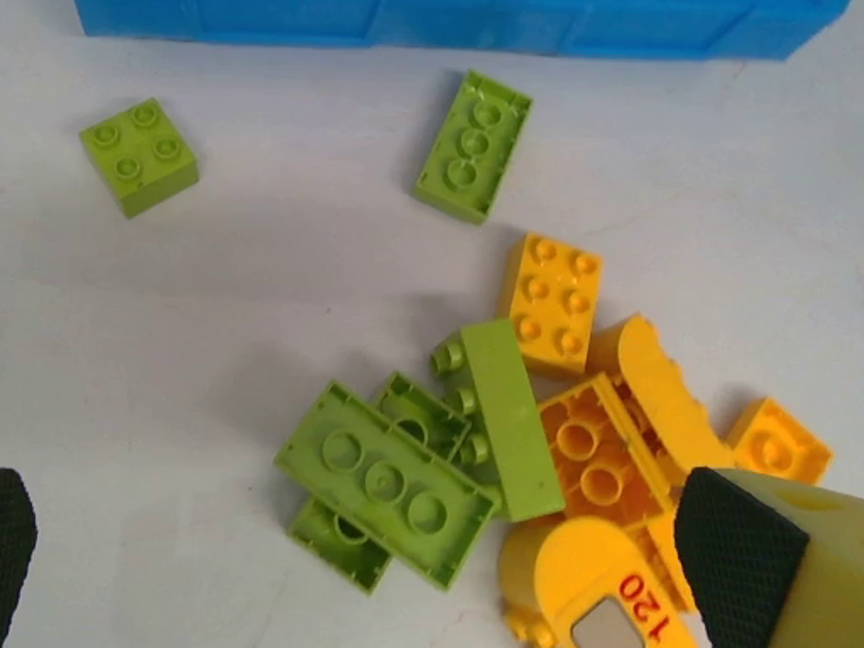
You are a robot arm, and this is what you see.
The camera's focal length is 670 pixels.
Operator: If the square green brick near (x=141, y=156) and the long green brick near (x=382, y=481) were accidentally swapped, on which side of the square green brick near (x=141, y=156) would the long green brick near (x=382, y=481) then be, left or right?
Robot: left
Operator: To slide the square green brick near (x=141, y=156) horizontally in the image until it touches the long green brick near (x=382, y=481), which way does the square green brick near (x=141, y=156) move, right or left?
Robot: right
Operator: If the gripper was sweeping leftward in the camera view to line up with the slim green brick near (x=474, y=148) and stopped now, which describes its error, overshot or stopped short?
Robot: overshot
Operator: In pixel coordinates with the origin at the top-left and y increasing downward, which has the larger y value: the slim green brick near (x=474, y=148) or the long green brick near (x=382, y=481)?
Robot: the long green brick
